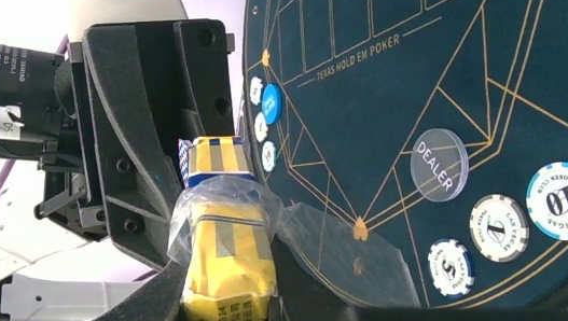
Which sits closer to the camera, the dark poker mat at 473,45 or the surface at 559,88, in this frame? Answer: the surface at 559,88
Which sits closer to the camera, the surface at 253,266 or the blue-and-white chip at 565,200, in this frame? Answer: the surface at 253,266
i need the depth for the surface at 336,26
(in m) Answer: 0.454 m
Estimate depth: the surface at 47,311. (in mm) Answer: 475 mm
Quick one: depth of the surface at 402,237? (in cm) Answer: 37.2 cm
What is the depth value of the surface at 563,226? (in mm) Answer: 250 mm
